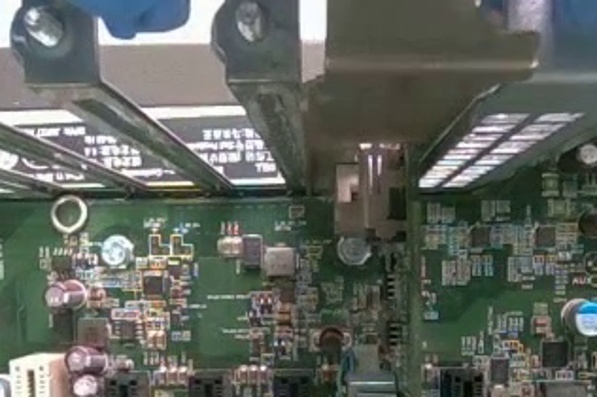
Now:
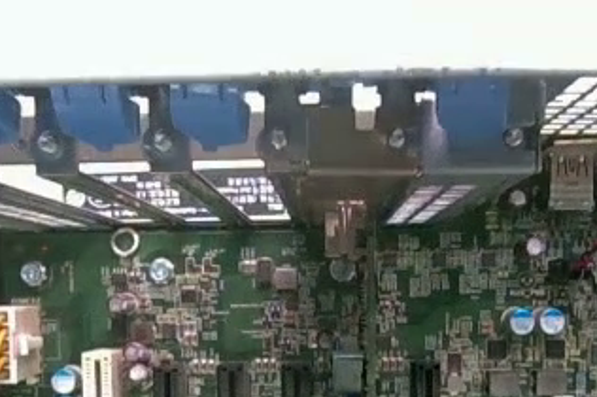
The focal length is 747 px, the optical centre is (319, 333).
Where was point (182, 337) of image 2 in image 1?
[145, 338]
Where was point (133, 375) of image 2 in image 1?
[78, 389]
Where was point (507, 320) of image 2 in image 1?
[569, 316]
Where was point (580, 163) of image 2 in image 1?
out of view
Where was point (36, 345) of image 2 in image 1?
out of view
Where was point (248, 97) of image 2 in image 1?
out of view
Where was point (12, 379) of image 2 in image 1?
out of view
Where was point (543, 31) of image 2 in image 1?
out of view
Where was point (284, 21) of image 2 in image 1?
out of view
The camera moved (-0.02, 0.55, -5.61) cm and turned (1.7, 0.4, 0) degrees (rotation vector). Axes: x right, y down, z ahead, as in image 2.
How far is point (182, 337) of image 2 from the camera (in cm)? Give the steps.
Same point in image 1: (145, 338)
Lens distortion: small
Corrected for the turn = (145, 338) rotated by (-1.7, -0.4, 0) degrees = (139, 360)
Parallax in x = 139 − 182 = -43 px
Pixels from centre = 139 − 319 = -180 px
Depth = (focal length × move right − pixels from centre × move ahead) / parallax = (747 × (-0.02) − (-180) × (-5.61)) / (-43) = (-14.94 − 1009.8) / (-43) = -1024.74 / (-43) = 23.8 cm
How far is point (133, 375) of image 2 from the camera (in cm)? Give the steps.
Same point in image 1: (78, 389)
Lens distortion: small
Corrected for the turn = (78, 389) rotated by (-1.7, -0.4, 0) degrees = (72, 411)
Parallax in x = 72 − 133 = -61 px
Pixels from centre = 72 − 319 = -247 px
Depth = (focal length × move right − pixels from centre × move ahead) / parallax = (747 × (-0.02) − (-247) × (-5.61)) / (-61) = (-14.94 − 1385.67) / (-61) = -1400.61 / (-61) = 23.0 cm
